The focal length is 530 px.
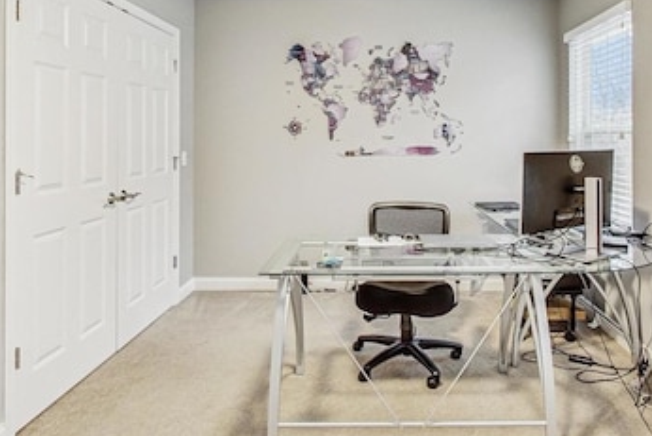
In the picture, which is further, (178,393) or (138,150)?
(138,150)

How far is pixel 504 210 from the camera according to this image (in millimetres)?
3996

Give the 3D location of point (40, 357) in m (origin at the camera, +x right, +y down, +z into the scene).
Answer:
(-1.33, 0.63, 2.74)

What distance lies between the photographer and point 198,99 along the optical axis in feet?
14.7

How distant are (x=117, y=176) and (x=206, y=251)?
58.2 inches

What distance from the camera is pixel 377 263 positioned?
238 centimetres

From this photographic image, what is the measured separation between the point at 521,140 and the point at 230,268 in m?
2.69

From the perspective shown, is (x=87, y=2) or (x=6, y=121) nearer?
(x=6, y=121)

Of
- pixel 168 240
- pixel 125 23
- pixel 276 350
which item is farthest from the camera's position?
pixel 168 240

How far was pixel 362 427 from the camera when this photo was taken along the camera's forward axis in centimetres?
249

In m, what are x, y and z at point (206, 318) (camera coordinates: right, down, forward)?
(-0.84, 0.69, 4.04)

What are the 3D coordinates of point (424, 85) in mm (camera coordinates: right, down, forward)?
(843, -1117, 4264)

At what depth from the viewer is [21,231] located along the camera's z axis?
2492 millimetres

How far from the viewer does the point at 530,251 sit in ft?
8.08

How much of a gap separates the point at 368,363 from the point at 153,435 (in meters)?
1.09

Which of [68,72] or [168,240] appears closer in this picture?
[68,72]

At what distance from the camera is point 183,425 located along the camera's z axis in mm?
2600

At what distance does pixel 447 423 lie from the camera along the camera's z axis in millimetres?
2190

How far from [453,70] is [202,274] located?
8.98 ft

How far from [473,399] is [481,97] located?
8.29 feet

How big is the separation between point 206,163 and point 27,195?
2106 mm

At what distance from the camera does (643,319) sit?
9.53 feet

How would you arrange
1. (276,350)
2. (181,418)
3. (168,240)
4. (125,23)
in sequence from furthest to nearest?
1. (168,240)
2. (125,23)
3. (181,418)
4. (276,350)
